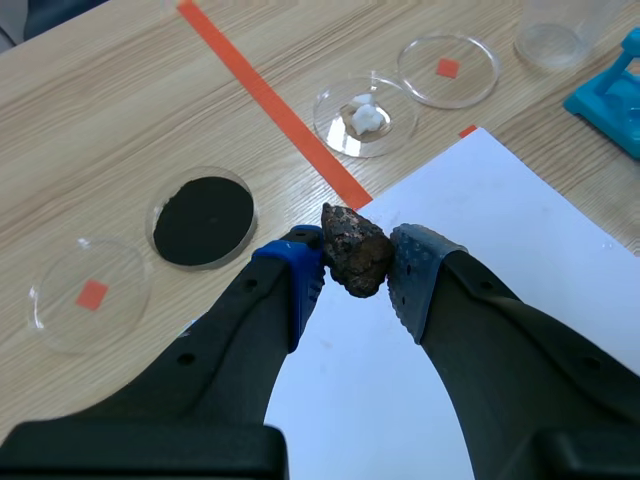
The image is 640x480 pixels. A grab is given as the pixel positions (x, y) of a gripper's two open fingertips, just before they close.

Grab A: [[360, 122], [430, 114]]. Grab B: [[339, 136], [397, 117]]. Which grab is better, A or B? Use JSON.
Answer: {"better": "B", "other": "finger_hits_object"}

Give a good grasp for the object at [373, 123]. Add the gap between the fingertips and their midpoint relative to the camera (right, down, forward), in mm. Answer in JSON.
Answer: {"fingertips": [[337, 109], [397, 124]], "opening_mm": 55, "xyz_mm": [38, -114, 343]}

